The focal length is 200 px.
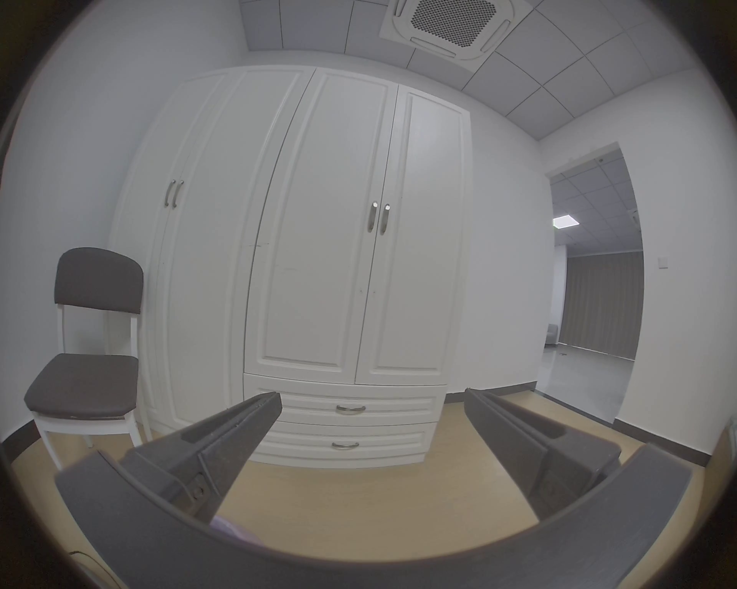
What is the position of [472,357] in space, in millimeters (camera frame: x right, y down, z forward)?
(822, 499, 1441)

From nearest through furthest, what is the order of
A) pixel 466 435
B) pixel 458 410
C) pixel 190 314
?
pixel 190 314
pixel 466 435
pixel 458 410

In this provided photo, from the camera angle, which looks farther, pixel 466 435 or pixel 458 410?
pixel 458 410

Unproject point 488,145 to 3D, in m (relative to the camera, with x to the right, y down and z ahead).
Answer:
(1.092, -1.369, 1.391)

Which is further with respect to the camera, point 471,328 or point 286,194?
point 471,328

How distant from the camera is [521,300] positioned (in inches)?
60.03

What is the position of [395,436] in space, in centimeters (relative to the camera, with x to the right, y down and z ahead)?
(11.2, 60.0, 73.2)

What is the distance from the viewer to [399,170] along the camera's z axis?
26.90 inches

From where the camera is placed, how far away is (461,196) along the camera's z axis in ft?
2.432

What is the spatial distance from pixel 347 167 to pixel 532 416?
0.791 metres

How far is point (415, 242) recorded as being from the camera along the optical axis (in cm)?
71.0

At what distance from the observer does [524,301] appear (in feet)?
5.038

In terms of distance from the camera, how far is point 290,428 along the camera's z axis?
642mm

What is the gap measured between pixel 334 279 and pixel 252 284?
276mm

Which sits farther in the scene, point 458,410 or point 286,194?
point 458,410

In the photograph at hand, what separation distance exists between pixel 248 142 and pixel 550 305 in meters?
2.609

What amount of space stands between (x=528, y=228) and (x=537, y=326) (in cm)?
96.5

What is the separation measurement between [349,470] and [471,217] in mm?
1212

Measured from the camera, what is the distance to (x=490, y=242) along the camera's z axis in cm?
141.4

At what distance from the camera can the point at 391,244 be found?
69.2 centimetres

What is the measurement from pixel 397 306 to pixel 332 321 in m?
0.235

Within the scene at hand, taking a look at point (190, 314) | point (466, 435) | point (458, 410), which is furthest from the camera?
point (458, 410)

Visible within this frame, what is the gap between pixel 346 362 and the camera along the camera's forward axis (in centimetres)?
68.0
